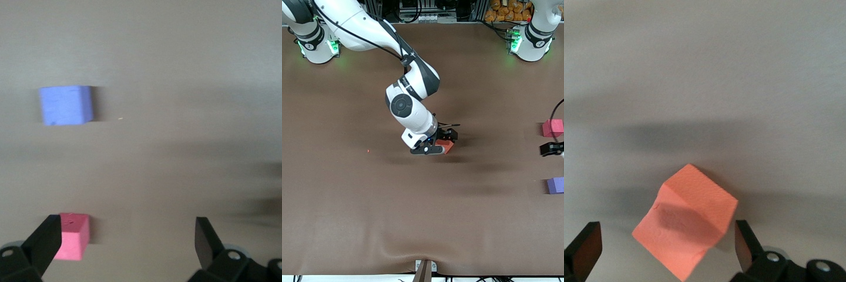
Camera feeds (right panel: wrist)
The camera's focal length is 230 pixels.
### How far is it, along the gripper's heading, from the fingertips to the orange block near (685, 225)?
Approximately 0.018 m.

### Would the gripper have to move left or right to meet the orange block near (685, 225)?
Going by the photo, right.

